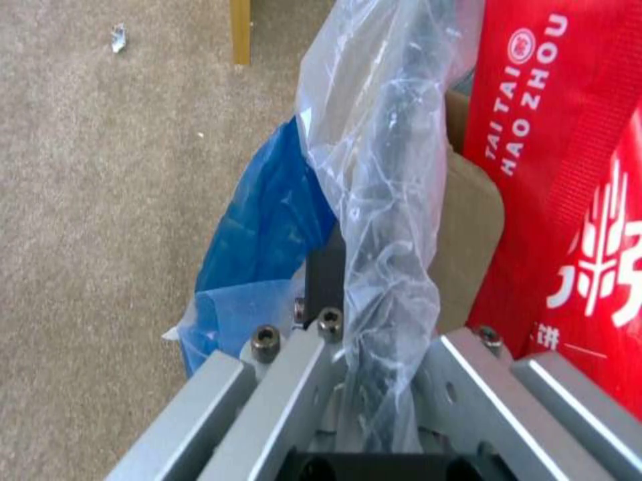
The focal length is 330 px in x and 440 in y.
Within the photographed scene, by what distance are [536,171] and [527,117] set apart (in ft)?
0.05

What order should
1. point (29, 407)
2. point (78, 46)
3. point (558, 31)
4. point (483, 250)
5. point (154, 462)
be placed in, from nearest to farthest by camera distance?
point (154, 462)
point (558, 31)
point (483, 250)
point (29, 407)
point (78, 46)

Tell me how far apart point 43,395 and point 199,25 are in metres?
0.43

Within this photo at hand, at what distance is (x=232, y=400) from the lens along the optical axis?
7.7 cm

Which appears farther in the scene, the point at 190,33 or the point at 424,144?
the point at 190,33

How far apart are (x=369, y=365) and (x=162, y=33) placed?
554mm

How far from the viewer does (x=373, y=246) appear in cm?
9.8

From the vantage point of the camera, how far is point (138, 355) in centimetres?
36.3

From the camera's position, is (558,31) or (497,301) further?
(497,301)

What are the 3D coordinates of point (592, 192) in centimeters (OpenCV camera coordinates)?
(8.4, -1.2, 10.0)

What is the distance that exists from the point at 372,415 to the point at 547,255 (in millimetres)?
77

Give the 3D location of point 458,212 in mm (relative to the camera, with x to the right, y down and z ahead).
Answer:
(52, -9, 123)

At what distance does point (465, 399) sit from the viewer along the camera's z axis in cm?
7.8

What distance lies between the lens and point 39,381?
1.121 feet

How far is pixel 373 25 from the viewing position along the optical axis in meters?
0.12

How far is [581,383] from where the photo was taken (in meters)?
0.08

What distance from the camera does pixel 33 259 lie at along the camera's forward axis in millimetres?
376

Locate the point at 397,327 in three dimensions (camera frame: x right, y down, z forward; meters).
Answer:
(0.022, 0.018, 0.092)

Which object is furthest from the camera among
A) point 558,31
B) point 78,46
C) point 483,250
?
point 78,46

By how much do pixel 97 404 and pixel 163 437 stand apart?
360mm

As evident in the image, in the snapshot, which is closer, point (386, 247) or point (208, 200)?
point (386, 247)

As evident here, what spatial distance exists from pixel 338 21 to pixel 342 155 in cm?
4.7

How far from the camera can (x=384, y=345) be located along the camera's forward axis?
91 mm
